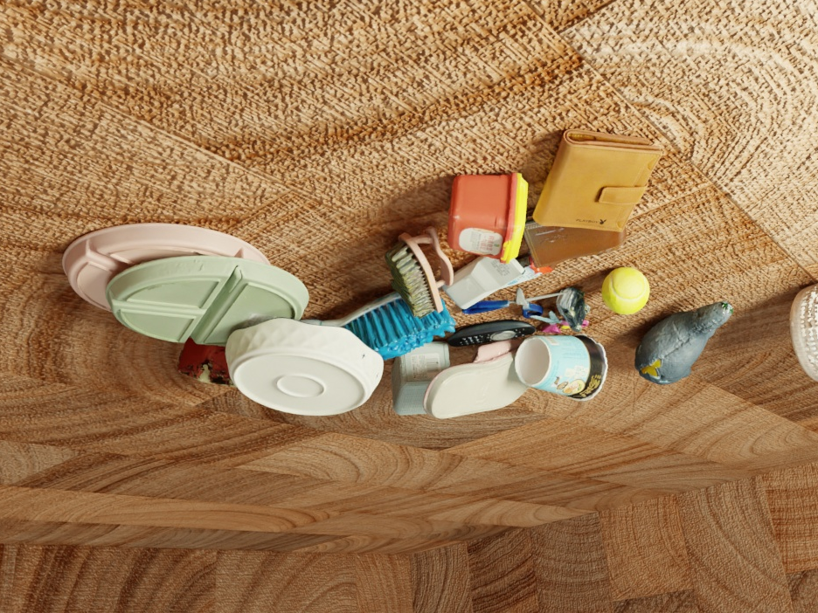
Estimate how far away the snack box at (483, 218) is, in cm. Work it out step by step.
Edges: (504, 174), (504, 263)
Physical span across the view: about 9.6 cm
Span in pixels = 263 - 174 = 89 px
Focal length: about 800 px
Depth = focal length * physical span / span in pixels = 800 * 9.6 / 89 = 86.3 cm
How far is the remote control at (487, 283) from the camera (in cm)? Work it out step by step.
Edges: (447, 295), (516, 259)
Physical span across the view: about 10.1 cm
Span in pixels = sqrt((516 - 447)^2 + (295 - 259)^2) = 78 px
Depth = focal length * physical span / span in pixels = 800 * 10.1 / 78 = 103.6 cm
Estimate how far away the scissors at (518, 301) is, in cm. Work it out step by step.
Edges: (463, 312), (567, 290)
Physical span across the view: about 15.2 cm
Span in pixels = sqrt((567 - 463)^2 + (312 - 290)^2) = 106 px
Depth = focal length * physical span / span in pixels = 800 * 15.2 / 106 = 114.7 cm
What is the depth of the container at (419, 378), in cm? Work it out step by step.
Edges: (425, 344), (425, 413)
Physical span across the view: about 11.2 cm
Span in pixels = 413 - 344 = 69 px
Depth = focal length * physical span / span in pixels = 800 * 11.2 / 69 = 129.9 cm
